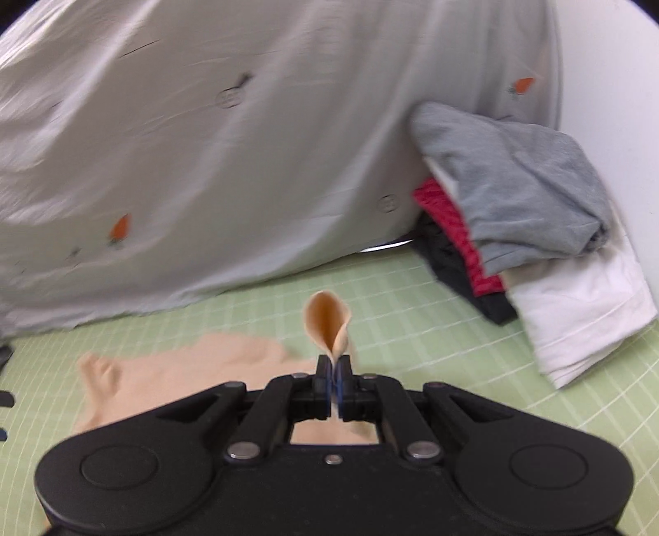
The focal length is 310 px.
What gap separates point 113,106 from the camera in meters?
0.275

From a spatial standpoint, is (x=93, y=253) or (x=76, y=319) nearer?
(x=93, y=253)

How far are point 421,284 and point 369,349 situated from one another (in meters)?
0.143

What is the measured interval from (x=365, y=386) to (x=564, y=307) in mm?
260

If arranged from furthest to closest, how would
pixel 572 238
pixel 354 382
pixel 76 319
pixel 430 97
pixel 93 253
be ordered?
pixel 76 319
pixel 93 253
pixel 430 97
pixel 572 238
pixel 354 382

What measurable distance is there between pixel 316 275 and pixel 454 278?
210 mm

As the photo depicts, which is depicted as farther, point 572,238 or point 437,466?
point 572,238

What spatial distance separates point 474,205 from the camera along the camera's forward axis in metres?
0.276

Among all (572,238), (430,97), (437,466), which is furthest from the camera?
(430,97)

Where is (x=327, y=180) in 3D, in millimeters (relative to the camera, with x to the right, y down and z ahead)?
(-13, -145, 406)

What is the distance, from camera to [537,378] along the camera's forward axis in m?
0.257

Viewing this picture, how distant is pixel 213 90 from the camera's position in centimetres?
30.4

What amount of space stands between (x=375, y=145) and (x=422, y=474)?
0.402 m

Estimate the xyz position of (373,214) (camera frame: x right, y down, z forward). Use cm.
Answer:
(5.5, -11.0, 45.7)

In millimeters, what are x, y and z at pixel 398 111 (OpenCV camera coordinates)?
(82, -232, 356)

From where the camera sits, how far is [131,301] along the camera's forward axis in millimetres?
460

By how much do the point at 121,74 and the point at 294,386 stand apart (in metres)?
0.436

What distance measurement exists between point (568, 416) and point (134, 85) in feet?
2.029

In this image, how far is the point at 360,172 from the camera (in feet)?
1.306

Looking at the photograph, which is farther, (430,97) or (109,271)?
(109,271)

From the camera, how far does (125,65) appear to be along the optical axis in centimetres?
24.6

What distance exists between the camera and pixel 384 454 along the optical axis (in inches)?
2.16

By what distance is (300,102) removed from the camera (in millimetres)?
333
